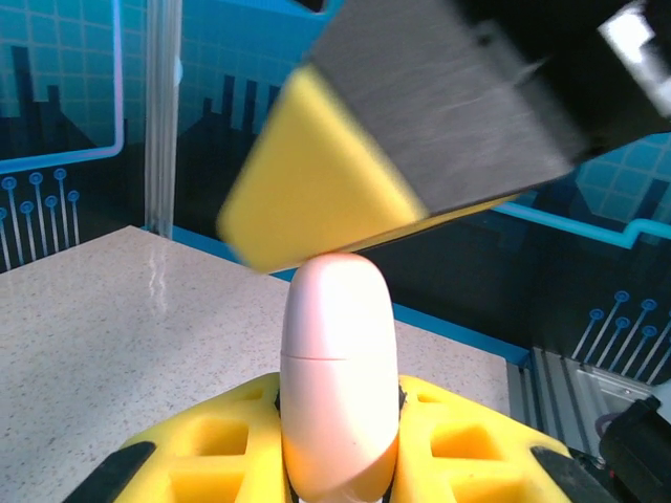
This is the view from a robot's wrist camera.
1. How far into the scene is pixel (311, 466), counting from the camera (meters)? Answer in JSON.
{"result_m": 0.062}
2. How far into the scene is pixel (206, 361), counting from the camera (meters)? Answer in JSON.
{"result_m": 0.490}
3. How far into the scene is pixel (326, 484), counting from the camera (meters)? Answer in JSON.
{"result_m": 0.062}
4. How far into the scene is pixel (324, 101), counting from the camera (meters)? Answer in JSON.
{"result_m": 0.070}
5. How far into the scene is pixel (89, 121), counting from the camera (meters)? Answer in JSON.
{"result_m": 0.623}
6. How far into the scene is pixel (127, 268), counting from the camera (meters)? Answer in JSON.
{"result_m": 0.640}
